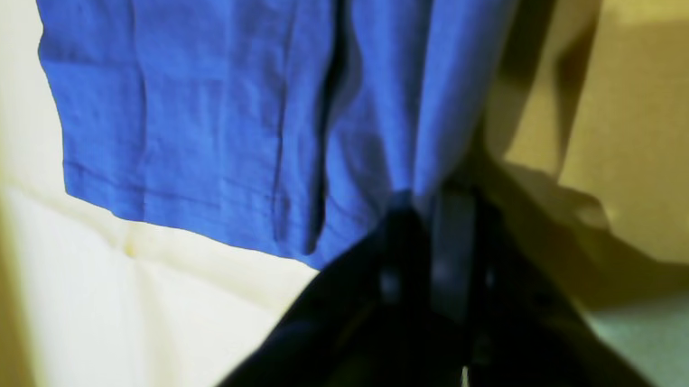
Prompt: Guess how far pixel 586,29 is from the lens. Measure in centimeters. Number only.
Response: 10.2

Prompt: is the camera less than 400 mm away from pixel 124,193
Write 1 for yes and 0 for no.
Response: 1

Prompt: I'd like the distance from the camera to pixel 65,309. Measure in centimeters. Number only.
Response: 34.6

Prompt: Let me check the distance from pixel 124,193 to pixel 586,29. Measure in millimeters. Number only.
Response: 214

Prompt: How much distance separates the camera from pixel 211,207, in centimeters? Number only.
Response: 21.0

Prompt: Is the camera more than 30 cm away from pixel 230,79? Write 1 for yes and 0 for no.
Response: 0

